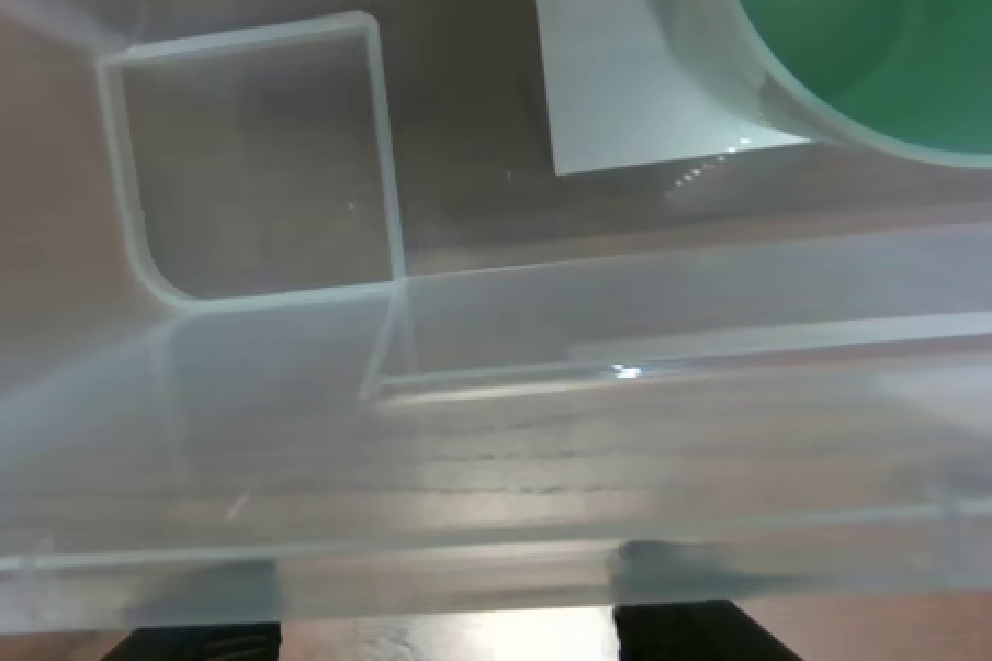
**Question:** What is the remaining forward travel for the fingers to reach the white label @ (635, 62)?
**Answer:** 11.6 centimeters from the fingertips.

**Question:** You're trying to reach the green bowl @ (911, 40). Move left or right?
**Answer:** Right, no doubt.

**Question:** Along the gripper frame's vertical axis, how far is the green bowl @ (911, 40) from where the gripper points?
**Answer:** It's 6.0 centimeters up.

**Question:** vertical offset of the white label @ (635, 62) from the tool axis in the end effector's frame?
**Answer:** You'd move 5.3 centimeters up.

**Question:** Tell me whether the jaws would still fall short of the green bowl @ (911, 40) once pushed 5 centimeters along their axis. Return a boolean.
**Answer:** True

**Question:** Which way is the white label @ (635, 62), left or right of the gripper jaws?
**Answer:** Right, that's it.

